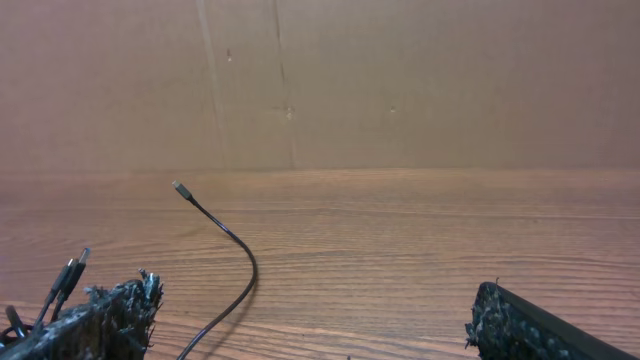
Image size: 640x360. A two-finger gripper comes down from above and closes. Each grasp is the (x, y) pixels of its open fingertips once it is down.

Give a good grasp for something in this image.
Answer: [[41, 313], [108, 278]]

